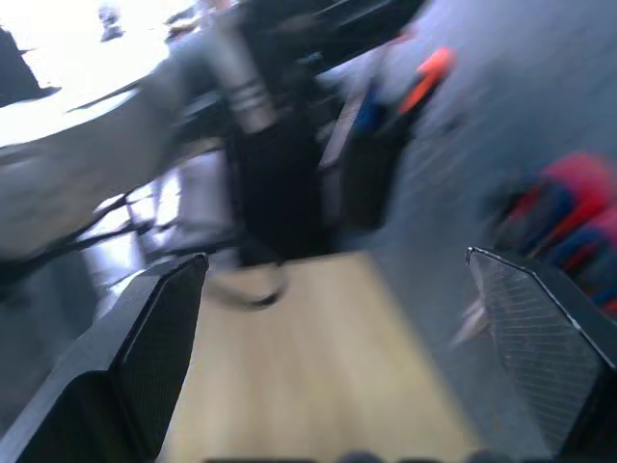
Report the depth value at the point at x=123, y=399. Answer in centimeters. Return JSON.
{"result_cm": 6.3}
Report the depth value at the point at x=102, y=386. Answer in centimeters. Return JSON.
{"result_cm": 6.0}
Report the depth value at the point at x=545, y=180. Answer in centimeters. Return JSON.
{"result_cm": 22.7}
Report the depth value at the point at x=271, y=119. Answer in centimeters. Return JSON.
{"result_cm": 19.5}
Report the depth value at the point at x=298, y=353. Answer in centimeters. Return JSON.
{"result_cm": 45.5}
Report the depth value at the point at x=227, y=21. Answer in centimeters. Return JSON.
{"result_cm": 17.1}
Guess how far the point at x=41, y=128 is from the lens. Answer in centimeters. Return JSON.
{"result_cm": 17.8}
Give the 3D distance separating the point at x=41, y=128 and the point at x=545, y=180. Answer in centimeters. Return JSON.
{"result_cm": 27.4}
